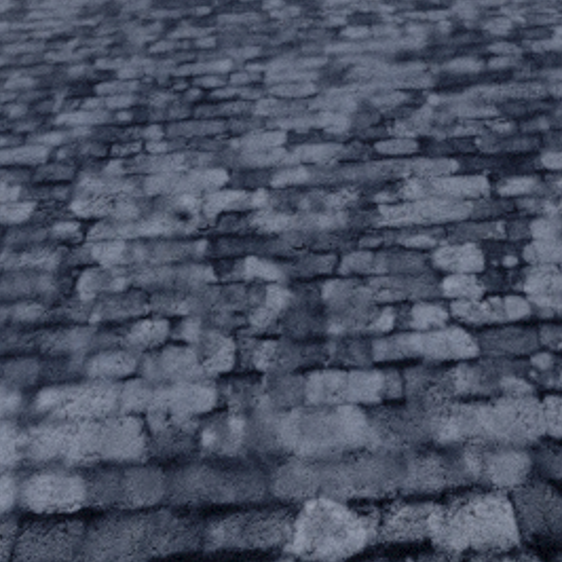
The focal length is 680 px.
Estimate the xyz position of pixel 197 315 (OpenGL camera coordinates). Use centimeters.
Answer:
(-48, -17, -392)

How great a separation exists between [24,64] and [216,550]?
12.7ft

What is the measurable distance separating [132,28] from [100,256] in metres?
2.25

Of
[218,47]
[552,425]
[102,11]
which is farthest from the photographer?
[102,11]

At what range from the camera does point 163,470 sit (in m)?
3.50

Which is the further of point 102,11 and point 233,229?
point 102,11

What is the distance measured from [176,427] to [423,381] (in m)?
1.30

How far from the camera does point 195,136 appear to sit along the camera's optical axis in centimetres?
463

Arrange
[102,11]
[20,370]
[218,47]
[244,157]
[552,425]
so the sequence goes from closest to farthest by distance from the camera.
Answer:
1. [552,425]
2. [20,370]
3. [244,157]
4. [218,47]
5. [102,11]

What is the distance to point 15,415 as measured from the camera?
369 cm

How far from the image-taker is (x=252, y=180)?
4399mm

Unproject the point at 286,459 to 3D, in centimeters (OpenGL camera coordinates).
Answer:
(2, -85, -350)

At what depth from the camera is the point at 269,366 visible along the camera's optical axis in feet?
12.3

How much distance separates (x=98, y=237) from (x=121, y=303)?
1.69ft

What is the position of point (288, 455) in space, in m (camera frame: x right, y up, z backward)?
(0.03, -0.83, -3.51)

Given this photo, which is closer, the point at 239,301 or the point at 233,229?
the point at 239,301

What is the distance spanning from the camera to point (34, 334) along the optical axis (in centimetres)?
392

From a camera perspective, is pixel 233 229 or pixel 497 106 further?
pixel 497 106

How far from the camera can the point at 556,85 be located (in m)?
4.69

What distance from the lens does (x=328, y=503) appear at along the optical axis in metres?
3.39

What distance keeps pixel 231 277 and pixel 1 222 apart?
5.19ft

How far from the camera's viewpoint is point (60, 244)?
166 inches

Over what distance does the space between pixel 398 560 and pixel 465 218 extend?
1964 millimetres
